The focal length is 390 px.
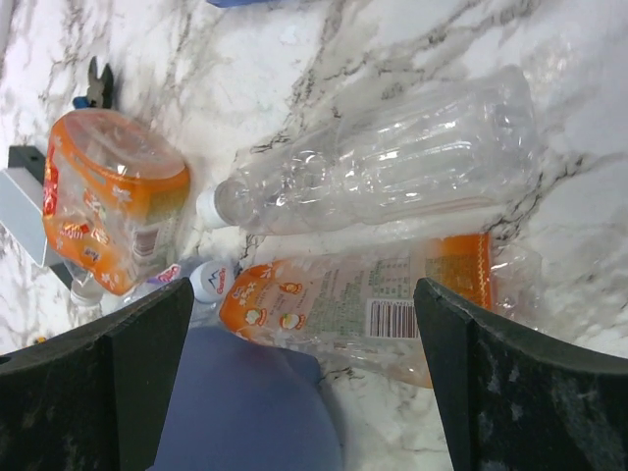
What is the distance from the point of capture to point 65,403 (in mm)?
75

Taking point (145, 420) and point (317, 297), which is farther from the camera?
point (317, 297)

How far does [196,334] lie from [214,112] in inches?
6.86

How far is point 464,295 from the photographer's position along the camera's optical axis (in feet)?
0.671

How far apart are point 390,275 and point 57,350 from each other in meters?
0.171

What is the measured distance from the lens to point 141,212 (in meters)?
0.297

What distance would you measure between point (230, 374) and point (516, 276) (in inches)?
7.36

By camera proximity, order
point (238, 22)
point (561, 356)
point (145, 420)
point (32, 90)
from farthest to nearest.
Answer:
1. point (32, 90)
2. point (238, 22)
3. point (145, 420)
4. point (561, 356)

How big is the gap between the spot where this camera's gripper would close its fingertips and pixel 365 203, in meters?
0.070

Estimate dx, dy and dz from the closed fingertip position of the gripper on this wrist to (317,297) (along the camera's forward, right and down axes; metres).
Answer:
(0.090, 0.006, 0.017)

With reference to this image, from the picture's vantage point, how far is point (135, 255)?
0.323 m

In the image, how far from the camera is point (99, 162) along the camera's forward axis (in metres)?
0.279

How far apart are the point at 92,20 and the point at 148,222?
21.2cm

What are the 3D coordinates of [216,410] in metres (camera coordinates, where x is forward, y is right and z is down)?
(0.222, -0.059, 0.100)

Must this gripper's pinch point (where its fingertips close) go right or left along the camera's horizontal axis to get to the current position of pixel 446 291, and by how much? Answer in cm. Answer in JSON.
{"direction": "right", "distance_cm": 4.8}

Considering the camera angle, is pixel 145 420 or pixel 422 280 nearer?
pixel 145 420

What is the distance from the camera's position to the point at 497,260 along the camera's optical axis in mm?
222

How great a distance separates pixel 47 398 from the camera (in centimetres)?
7.0

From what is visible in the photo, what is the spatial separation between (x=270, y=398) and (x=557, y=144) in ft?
0.738

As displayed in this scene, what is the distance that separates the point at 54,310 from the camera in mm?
517

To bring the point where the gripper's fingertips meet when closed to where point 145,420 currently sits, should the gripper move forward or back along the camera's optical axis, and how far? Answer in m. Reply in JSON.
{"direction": "back", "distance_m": 0.040}

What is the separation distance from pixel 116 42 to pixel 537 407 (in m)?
0.413

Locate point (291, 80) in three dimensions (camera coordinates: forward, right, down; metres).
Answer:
(0.265, -0.017, -0.109)

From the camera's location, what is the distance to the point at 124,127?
1.040ft

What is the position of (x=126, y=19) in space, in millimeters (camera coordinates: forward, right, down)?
(333, -168, -192)

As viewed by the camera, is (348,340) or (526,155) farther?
(348,340)

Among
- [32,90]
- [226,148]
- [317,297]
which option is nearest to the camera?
[317,297]
